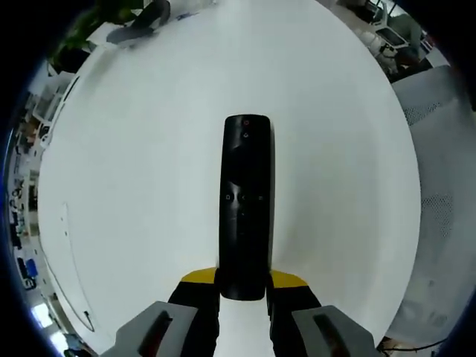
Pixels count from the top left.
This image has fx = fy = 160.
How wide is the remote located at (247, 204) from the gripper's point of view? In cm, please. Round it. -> About 4 cm.
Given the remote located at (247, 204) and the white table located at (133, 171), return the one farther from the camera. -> The white table.
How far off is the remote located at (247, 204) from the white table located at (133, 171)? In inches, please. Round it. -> About 5 in.
